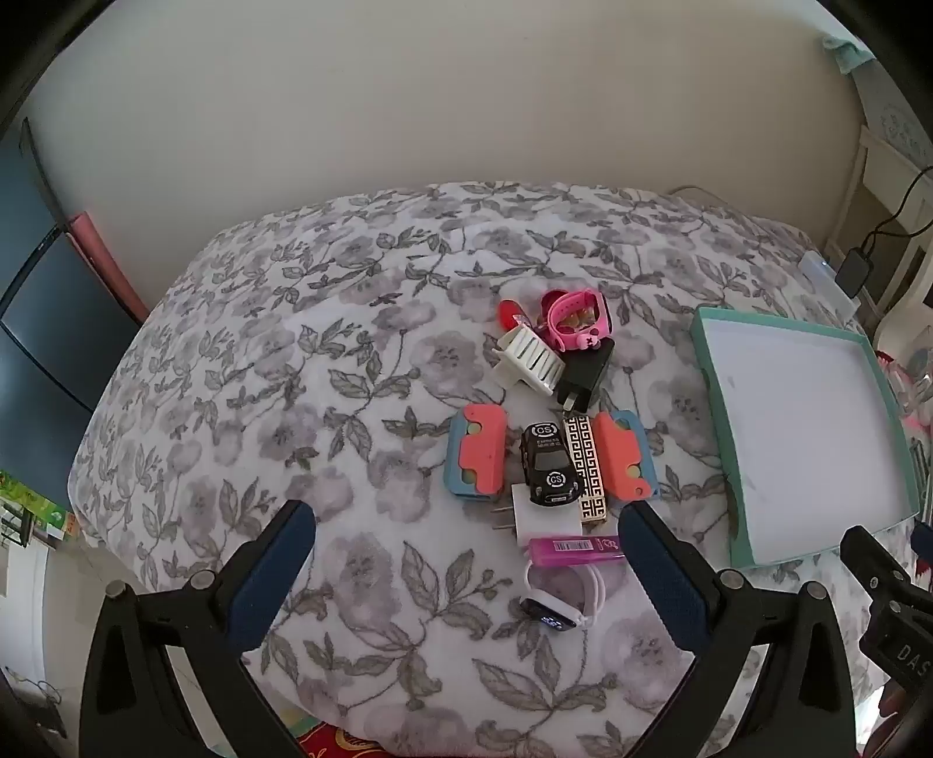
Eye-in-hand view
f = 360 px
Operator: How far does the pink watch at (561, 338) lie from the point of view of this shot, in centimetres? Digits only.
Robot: 25.2
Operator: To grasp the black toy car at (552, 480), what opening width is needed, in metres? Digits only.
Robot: 0.029
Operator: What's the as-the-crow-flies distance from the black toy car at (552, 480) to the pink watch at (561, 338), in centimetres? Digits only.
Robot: 10.5
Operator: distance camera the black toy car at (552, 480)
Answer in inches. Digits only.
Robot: 8.0
